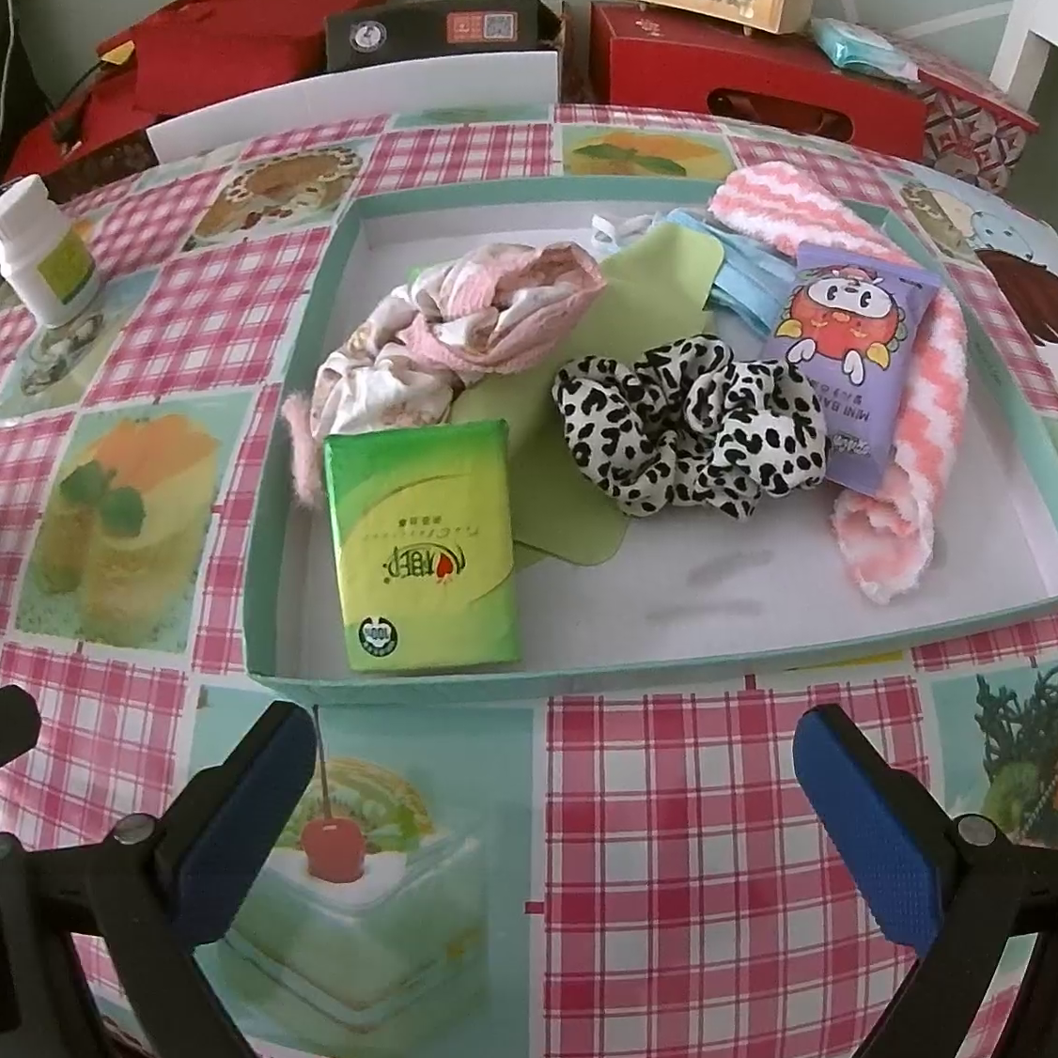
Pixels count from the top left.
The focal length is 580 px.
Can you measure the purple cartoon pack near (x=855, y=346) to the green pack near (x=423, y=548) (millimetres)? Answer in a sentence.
The purple cartoon pack near (x=855, y=346) and the green pack near (x=423, y=548) are 161 mm apart.

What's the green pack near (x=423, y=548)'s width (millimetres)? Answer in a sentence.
For the green pack near (x=423, y=548), the width is 47 mm.

